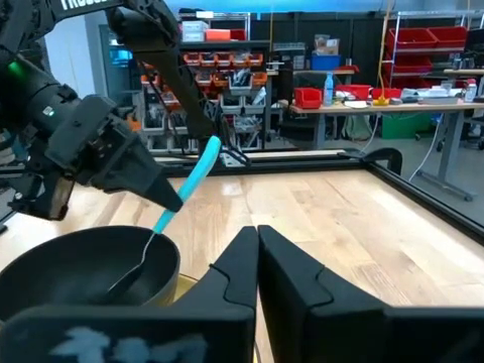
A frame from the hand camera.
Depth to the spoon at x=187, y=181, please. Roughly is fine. 0.3 meters.
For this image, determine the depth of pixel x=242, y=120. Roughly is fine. 2.8 meters.
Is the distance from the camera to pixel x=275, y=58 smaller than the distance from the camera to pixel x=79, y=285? No.
